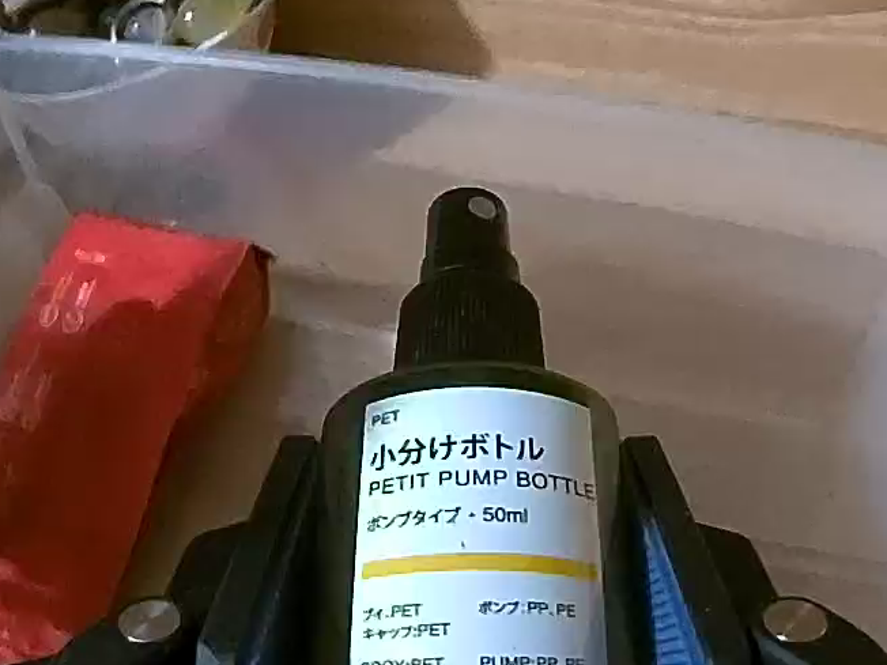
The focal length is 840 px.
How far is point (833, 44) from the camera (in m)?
0.250
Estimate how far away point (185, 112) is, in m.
0.199
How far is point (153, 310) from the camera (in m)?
0.193
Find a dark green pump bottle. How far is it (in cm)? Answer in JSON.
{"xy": [474, 650], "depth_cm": 7.8}
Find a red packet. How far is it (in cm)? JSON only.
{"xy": [140, 318], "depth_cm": 19.3}
